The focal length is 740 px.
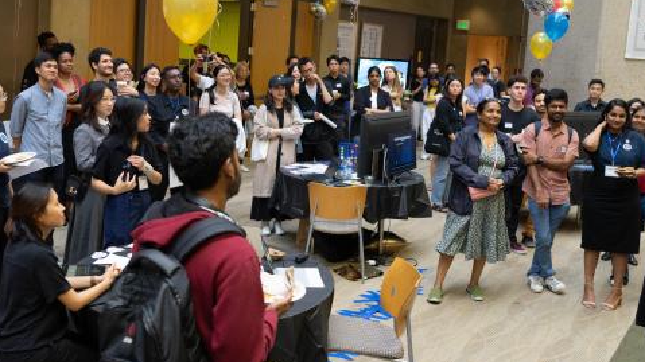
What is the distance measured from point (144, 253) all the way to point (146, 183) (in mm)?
2831

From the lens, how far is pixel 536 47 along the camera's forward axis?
37.1 feet

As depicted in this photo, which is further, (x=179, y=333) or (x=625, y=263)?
(x=625, y=263)

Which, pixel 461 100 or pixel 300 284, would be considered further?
pixel 461 100

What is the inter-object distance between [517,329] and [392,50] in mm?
13475

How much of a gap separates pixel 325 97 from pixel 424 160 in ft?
13.3

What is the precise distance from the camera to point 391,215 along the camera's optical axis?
6207 mm

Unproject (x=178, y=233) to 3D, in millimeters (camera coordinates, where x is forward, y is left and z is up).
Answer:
(1941, 381, -139)

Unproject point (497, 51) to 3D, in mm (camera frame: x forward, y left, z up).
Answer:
(20257, -4726, 3513)

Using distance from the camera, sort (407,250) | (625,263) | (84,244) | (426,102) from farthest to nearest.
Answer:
(426,102) → (407,250) → (625,263) → (84,244)

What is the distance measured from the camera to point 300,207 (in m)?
6.33

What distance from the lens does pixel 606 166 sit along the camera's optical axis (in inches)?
219

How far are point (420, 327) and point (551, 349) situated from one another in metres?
0.86

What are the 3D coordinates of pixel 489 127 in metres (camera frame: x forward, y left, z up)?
(5.68, -1.26, 0.41)

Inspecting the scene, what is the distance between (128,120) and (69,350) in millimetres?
1770

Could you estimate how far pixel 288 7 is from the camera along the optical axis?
1416 cm

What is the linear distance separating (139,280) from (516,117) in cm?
639

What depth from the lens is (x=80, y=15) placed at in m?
9.73

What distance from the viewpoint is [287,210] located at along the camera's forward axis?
6.47 metres

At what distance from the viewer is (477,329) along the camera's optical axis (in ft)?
17.5

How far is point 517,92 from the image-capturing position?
7611 millimetres

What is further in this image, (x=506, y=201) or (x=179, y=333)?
(x=506, y=201)

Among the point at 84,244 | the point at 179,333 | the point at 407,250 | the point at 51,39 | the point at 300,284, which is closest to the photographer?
the point at 179,333
